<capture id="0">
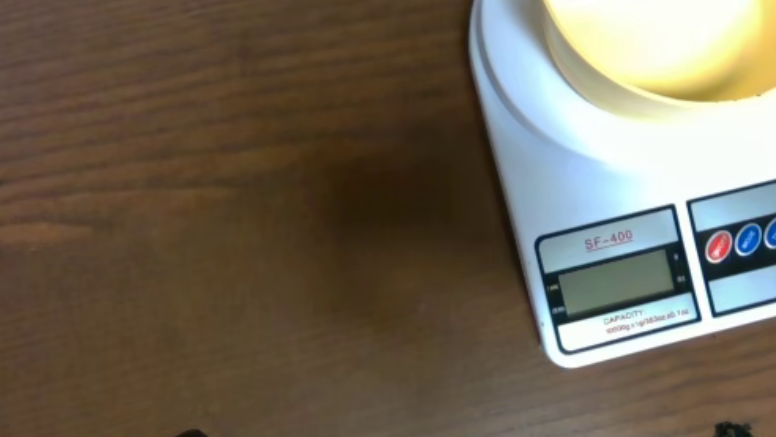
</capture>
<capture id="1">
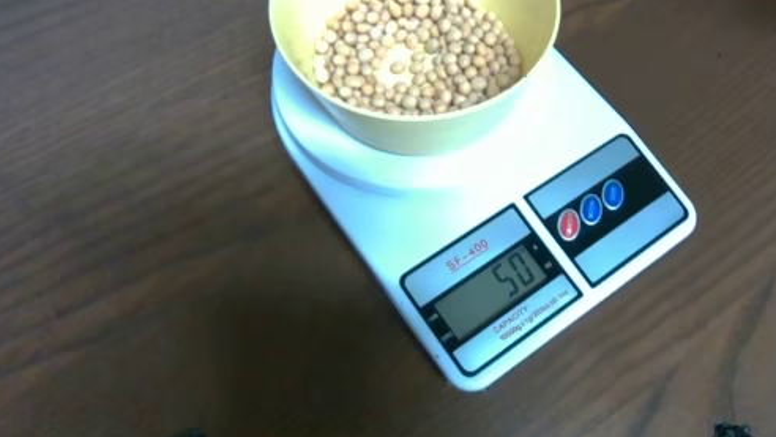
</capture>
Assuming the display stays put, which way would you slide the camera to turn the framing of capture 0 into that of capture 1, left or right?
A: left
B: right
B: right
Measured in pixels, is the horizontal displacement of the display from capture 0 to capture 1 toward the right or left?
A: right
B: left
B: left
